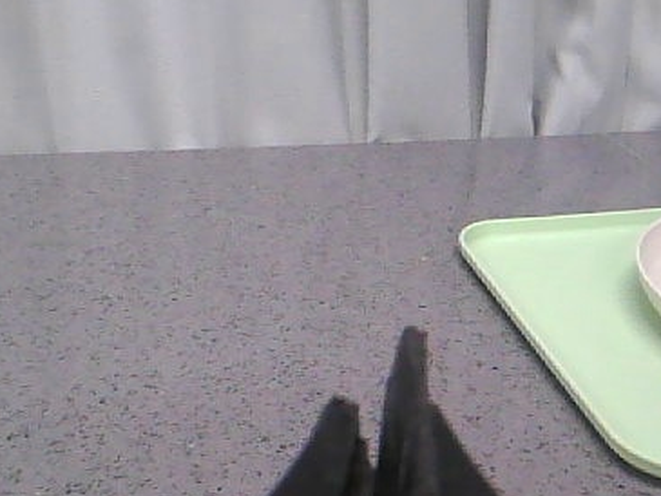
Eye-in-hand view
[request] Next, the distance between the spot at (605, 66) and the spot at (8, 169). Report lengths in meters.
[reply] It comes to 0.529 m.
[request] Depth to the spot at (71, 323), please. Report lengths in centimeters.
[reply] The spot at (71, 323) sits about 50.9 cm away.
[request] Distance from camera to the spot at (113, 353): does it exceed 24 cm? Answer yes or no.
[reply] yes
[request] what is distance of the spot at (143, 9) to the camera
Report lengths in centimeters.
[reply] It's roughly 72.0 cm from the lens.
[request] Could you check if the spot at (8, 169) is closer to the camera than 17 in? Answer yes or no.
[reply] no
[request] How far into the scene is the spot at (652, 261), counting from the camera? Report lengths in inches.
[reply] 21.3 in.
